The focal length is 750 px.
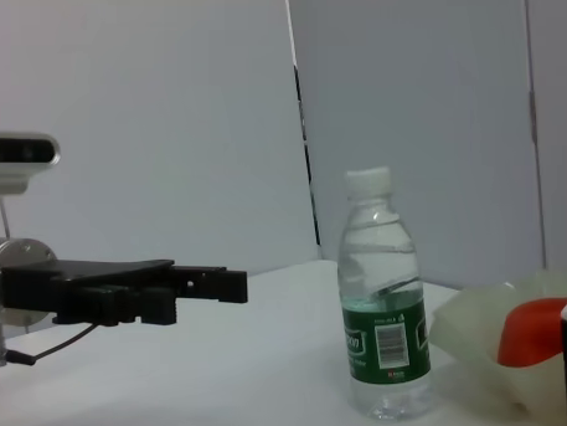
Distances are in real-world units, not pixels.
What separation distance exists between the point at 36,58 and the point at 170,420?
1.642 ft

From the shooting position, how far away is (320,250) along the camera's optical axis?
3.541 feet

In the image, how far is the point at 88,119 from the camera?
92.7cm

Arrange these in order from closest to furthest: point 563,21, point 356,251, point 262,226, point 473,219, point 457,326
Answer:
point 356,251 → point 457,326 → point 563,21 → point 473,219 → point 262,226

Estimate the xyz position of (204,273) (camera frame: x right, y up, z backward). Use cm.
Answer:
(-5.0, -3.8, -47.4)

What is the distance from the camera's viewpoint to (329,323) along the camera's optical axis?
781 mm

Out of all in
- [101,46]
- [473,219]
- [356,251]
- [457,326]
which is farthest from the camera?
[101,46]

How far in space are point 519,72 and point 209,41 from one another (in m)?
0.429

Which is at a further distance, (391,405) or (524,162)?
(524,162)

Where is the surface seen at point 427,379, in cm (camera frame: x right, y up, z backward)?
(10.3, -12.0, -53.7)

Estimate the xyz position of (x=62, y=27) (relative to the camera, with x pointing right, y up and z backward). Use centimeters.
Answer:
(-26.1, 21.8, -90.3)

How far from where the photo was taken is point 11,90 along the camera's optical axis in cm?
88.6

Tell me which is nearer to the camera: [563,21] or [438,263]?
[563,21]

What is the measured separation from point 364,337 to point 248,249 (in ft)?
1.721

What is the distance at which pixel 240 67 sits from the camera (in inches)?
39.45

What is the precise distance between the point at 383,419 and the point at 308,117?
0.577 m

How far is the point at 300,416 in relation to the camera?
56.2 centimetres

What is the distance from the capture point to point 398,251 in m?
0.520

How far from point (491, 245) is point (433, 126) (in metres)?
0.145

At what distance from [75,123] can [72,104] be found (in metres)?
0.022

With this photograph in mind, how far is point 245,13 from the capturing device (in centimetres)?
99.8

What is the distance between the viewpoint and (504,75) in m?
0.723
